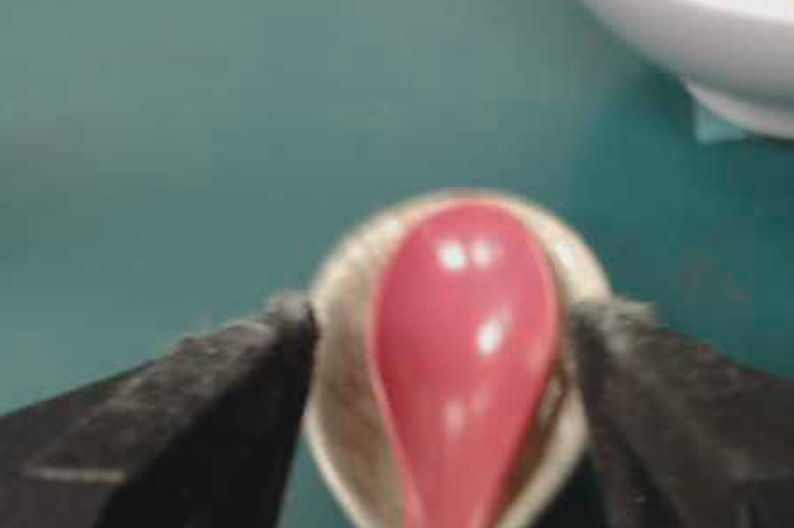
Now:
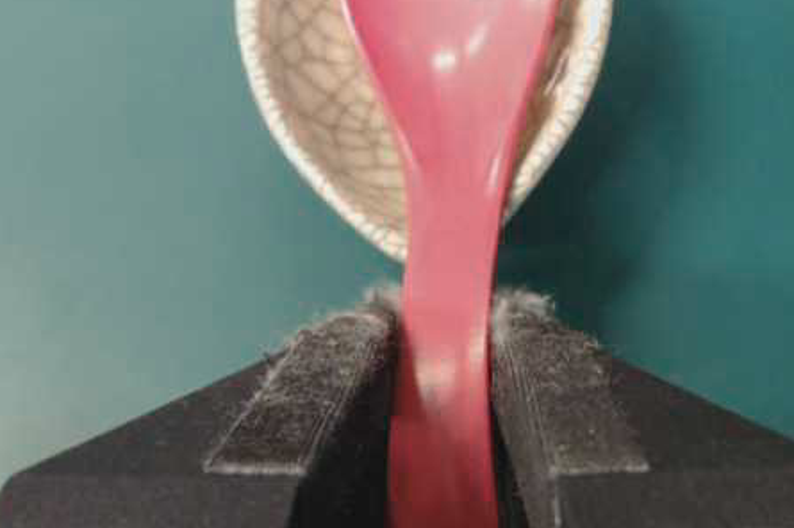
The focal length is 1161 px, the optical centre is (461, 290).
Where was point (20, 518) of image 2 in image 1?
on the gripper
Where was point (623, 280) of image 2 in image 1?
out of view
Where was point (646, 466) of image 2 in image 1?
on the gripper
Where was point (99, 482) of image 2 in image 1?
on the gripper
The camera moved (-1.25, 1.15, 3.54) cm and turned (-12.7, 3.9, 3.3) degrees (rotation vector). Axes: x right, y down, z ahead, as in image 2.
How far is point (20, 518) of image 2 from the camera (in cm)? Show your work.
Same point in image 1: it moves with the camera, so can't triangulate
Depth ≈ 8.4 cm
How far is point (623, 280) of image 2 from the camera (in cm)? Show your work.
Same point in image 1: out of view, so can't triangulate
Depth ≈ 20.3 cm
